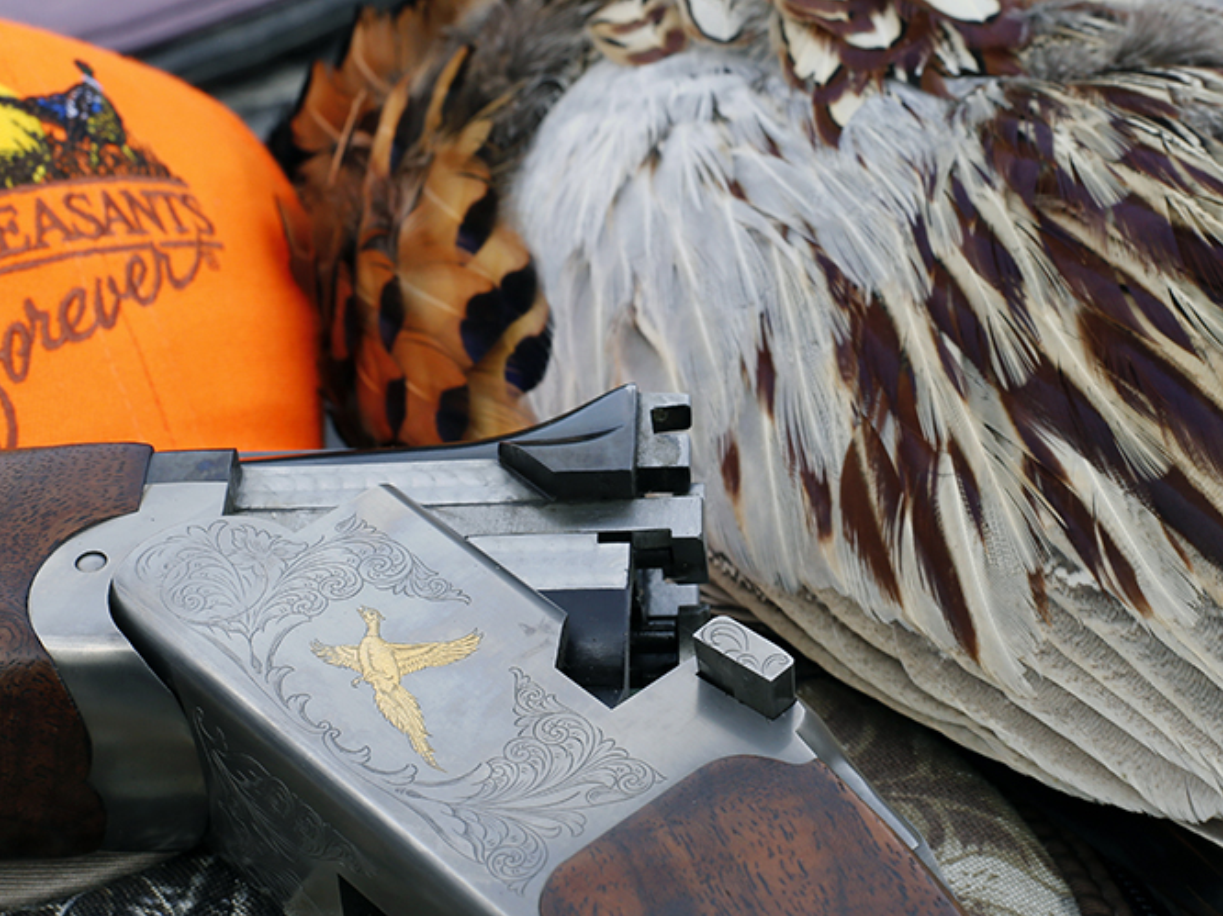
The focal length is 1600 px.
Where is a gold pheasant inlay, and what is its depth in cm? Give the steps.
Location: (395, 672)
Edges: (316, 639), (439, 766)
Span in pixels = √((439 − 316)² + (766 − 639)²) = 177 px
Actual span ≈ 2.7 cm
Distance = focal length × actual span / span in pixels = 1600 × 2.7 / 177 = 24.4 cm
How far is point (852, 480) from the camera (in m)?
0.329
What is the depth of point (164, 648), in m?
0.244
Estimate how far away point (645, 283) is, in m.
0.343
